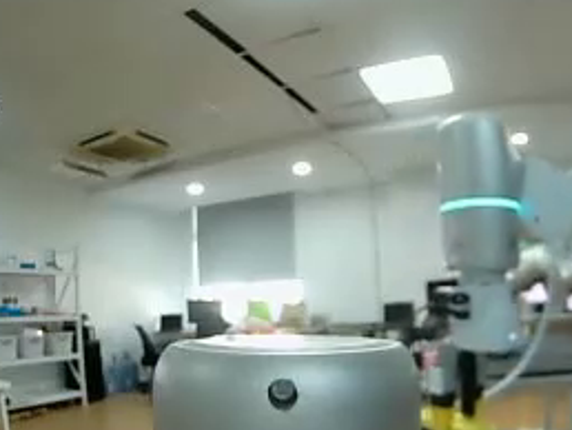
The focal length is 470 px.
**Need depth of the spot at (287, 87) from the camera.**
It's 348.8 cm away.

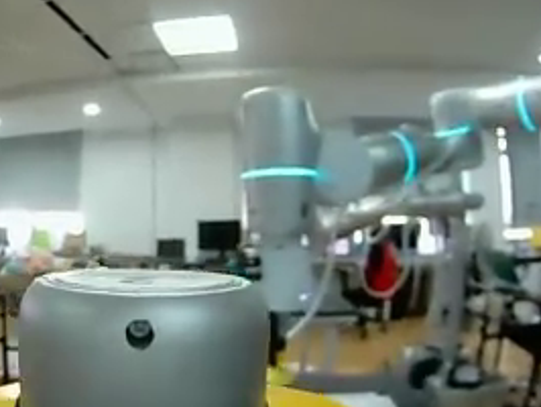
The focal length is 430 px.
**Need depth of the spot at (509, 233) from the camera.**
It's 478.3 cm away.

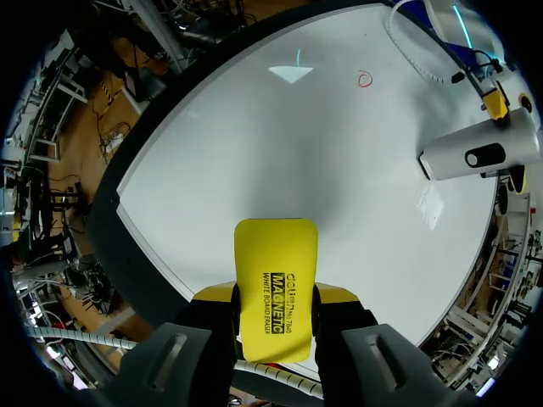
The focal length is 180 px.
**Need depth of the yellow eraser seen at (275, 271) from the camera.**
It's 9.0 cm away.

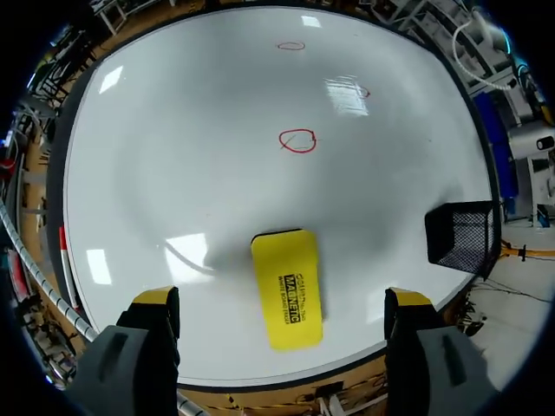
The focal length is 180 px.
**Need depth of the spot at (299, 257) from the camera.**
It's 13.4 cm away.

